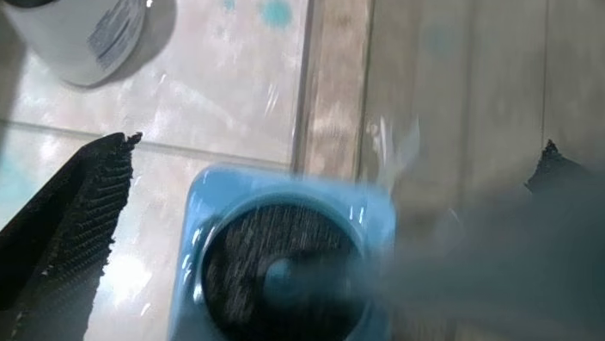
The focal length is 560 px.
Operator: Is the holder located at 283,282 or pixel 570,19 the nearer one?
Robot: holder located at 283,282
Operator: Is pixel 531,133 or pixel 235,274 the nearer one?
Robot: pixel 235,274
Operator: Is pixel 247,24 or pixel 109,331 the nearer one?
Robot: pixel 109,331
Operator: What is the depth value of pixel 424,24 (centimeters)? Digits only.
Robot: 49.0
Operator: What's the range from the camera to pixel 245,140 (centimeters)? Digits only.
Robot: 45.4
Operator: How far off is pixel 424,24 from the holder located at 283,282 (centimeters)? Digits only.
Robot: 31.0
